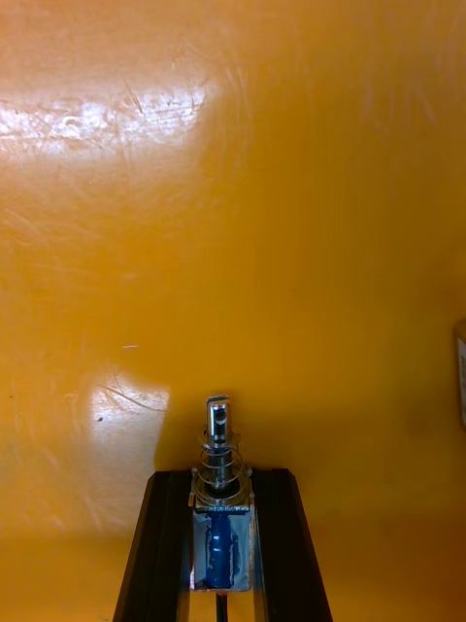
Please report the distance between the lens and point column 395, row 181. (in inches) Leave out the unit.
2.7
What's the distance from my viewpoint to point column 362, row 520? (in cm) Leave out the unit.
10.5
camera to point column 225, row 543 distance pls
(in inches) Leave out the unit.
3.6
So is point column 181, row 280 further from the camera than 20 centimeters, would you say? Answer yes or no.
No.
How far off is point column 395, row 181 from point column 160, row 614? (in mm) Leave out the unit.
87
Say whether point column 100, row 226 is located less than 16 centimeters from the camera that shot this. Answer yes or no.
Yes.
